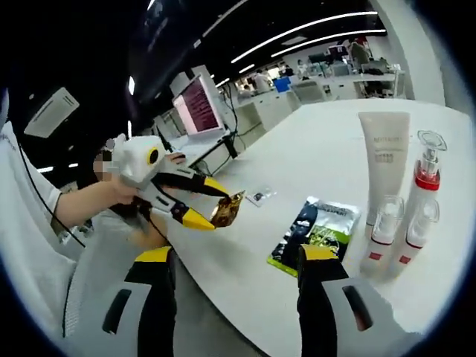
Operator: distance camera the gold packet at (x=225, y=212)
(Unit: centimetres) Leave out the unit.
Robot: 23.2
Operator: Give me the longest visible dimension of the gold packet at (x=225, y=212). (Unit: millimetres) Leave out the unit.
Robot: 54
